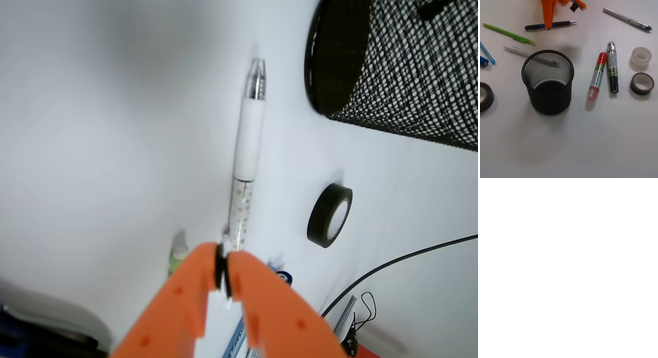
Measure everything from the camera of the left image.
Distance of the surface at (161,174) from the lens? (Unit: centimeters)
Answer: Close to 10.1 centimeters.
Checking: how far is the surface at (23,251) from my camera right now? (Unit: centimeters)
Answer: I'd say 7.5 centimeters.
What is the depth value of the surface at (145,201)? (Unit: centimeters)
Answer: 9.9 centimeters.
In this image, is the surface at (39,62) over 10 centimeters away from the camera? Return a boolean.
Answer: False
